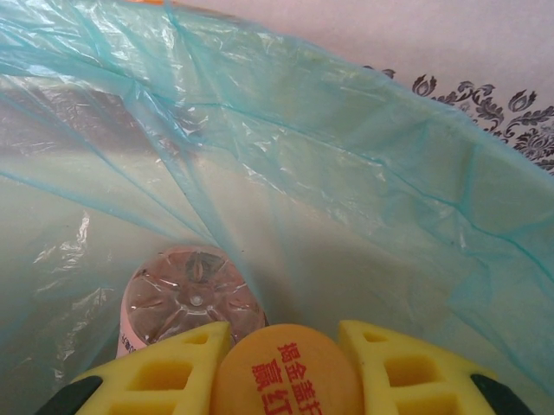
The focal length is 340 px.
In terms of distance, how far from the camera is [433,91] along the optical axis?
0.207 m

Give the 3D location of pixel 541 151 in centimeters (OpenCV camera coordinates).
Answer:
(18.1, -4.1, 23.0)

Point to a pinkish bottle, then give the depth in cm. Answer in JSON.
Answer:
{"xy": [192, 298], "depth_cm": 13.3}

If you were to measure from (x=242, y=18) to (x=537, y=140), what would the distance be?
0.204 meters

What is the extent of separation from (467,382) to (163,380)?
5.7 centimetres

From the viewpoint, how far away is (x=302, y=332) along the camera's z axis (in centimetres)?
7.3

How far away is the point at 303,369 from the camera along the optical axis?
0.212 feet

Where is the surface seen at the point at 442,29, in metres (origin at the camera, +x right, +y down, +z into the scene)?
(0.088, -0.097, 0.179)

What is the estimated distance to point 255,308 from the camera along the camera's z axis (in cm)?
13.6

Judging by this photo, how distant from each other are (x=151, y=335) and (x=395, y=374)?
8.9 cm

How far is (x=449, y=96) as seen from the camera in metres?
0.208

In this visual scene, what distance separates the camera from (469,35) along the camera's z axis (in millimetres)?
180

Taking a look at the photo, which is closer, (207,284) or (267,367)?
(267,367)

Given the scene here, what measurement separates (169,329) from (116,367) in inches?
2.33

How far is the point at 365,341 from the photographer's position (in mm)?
77

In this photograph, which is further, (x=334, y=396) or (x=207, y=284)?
(x=207, y=284)

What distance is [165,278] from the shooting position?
0.445 feet

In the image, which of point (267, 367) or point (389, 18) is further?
point (389, 18)

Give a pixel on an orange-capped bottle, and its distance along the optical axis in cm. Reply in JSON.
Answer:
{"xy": [286, 380], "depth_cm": 6.1}
